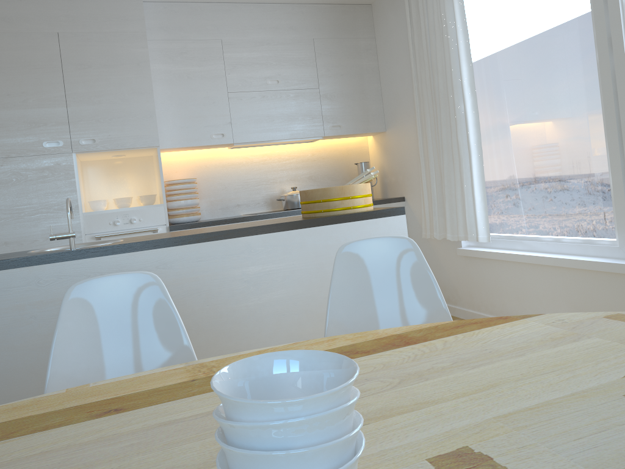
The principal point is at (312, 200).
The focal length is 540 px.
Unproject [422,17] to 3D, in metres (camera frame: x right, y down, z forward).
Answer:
(0.82, -1.36, 4.03)

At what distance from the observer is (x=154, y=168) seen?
14.9ft

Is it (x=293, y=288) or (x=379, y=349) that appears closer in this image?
(x=379, y=349)

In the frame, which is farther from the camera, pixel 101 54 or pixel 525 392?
pixel 101 54

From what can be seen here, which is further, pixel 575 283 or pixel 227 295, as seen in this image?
pixel 575 283

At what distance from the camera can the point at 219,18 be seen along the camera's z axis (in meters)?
4.40

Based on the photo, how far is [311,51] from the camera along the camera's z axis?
15.3 feet

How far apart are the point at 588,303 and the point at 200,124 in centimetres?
300

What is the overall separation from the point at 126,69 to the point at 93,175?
3.18 feet

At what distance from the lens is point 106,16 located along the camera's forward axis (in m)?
3.91

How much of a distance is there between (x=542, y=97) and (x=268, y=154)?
2456 mm

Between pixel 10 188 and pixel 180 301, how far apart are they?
2.10 m

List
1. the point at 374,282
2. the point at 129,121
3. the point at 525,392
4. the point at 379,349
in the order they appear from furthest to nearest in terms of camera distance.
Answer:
the point at 129,121, the point at 374,282, the point at 379,349, the point at 525,392

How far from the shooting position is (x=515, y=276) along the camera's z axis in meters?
3.49

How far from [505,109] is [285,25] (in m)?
2.02

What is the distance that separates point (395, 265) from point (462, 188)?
2.14m

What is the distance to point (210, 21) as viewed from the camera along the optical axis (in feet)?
14.3

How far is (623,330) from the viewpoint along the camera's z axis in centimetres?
106

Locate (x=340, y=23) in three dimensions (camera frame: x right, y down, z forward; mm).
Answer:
(250, -1559, 4765)

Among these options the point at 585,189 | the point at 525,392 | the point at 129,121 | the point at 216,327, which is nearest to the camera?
the point at 525,392

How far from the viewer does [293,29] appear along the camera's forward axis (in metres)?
4.61

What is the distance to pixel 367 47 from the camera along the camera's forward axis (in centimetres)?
484

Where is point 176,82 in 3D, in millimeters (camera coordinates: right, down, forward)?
(-1078, -934, 4268)
